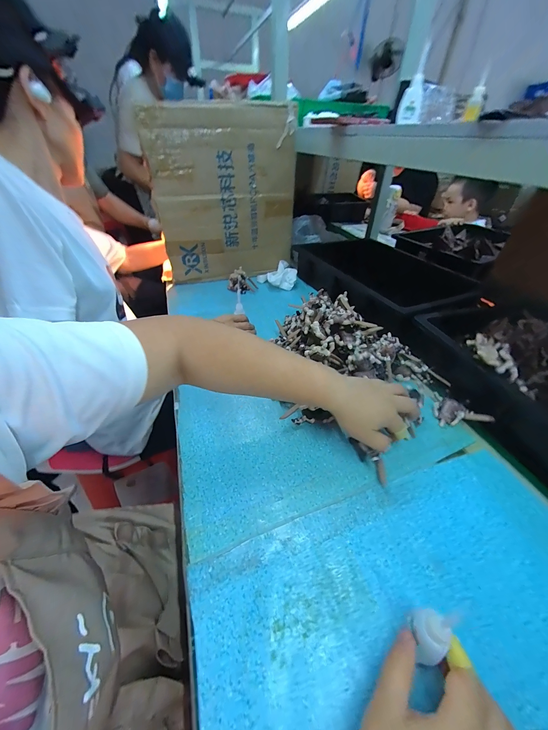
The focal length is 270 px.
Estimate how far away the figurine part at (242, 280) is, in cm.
78.3
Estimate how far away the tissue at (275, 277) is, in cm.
82.1
